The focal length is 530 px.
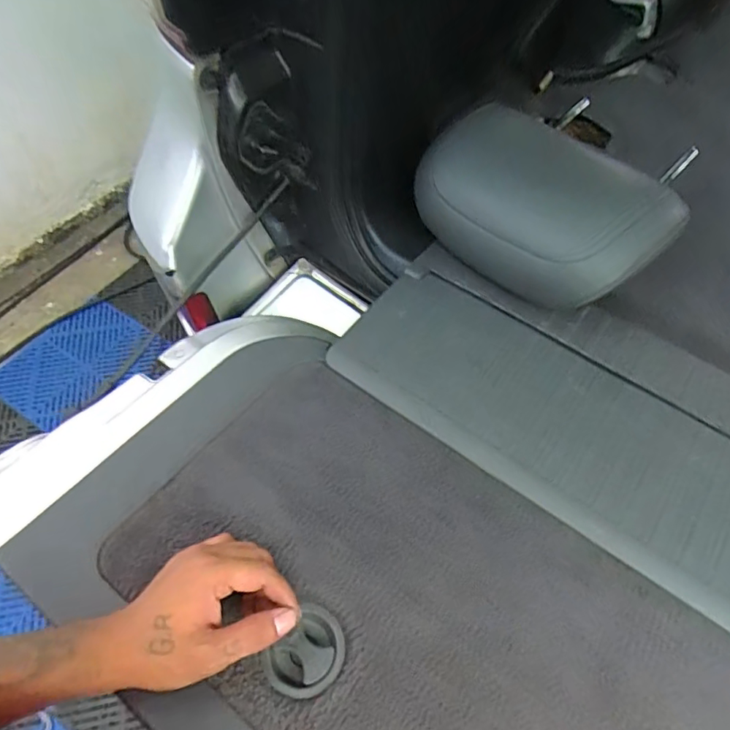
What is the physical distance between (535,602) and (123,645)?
0.949 feet

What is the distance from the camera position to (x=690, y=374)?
1.764 ft

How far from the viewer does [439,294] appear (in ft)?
1.874

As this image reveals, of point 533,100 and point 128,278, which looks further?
point 128,278

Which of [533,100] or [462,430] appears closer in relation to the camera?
[462,430]

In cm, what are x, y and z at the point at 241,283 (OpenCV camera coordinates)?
(-15.0, -10.0, 64.8)

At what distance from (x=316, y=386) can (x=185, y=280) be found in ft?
0.651

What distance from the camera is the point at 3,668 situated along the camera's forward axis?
1.037 ft

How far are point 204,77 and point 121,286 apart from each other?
1277 mm

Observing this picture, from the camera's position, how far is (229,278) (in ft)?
2.024

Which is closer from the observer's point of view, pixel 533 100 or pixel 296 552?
pixel 296 552

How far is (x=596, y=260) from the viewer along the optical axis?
1.620ft

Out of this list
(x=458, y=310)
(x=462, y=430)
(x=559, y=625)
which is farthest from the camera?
(x=458, y=310)

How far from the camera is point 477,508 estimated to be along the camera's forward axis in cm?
45.7

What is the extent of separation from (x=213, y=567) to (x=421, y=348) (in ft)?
0.895

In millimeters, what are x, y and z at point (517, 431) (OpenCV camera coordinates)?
(139, 60, 487)

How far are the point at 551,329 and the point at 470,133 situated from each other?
23.2 cm

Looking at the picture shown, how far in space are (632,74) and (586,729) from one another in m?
1.006

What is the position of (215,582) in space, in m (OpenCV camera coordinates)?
(-0.096, 0.140, 0.346)

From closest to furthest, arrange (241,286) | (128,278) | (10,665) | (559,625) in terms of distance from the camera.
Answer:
(10,665) < (559,625) < (241,286) < (128,278)

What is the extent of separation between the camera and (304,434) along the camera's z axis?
48.0 cm

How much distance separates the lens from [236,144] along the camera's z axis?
0.498 m

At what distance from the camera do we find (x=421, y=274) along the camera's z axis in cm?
60.4
